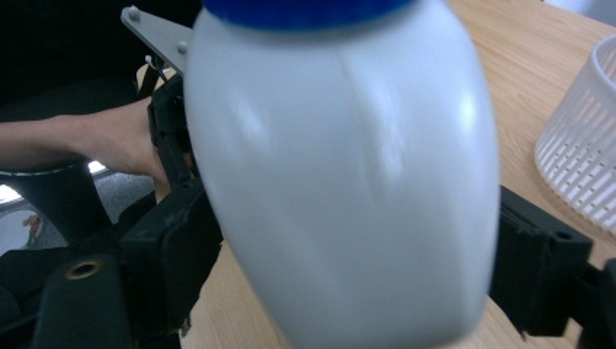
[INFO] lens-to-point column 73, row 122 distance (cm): 26
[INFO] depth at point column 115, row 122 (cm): 26
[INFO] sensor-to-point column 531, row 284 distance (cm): 7
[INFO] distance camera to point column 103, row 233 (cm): 35
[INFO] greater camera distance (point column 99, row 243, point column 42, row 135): point column 99, row 243
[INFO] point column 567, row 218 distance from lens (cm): 24
